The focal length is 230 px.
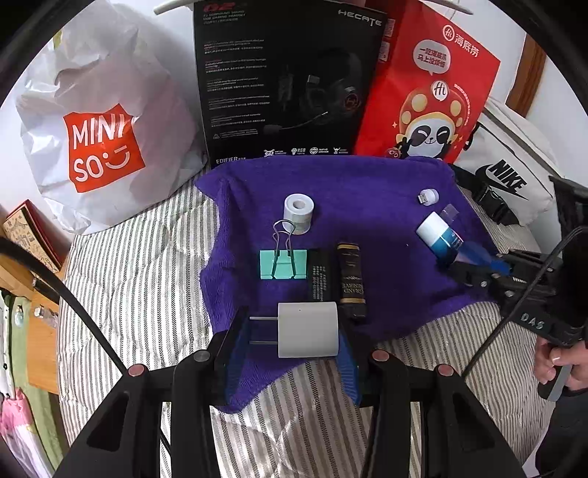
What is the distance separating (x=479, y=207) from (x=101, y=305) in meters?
0.594

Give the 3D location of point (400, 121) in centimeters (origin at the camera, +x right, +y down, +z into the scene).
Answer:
(15.3, -18.6, 24.6)

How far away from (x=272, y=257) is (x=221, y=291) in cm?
5.6

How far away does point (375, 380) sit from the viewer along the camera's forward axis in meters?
0.068

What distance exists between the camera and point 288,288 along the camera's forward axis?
0.199m

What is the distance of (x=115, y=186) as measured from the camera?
0.559ft

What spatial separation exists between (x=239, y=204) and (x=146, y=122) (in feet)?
0.418

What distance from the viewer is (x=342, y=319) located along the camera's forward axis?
10.2cm

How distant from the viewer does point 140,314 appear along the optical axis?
7.03 inches

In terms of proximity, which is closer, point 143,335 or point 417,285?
point 143,335

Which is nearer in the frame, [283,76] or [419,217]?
[283,76]

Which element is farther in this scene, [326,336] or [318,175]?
[318,175]

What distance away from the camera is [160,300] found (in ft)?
0.620

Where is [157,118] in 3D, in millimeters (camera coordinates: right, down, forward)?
(-122, -125, 153)

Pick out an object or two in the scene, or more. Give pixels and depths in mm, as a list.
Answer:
- teal binder clip (282, 263): 198 mm
- white tape roll (298, 213): 208 mm
- white plug adapter (307, 330): 99 mm
- purple towel (367, 191): 274 mm

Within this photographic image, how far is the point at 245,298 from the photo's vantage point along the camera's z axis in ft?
0.556

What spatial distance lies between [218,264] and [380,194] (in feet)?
0.733

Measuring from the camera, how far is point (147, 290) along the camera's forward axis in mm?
192
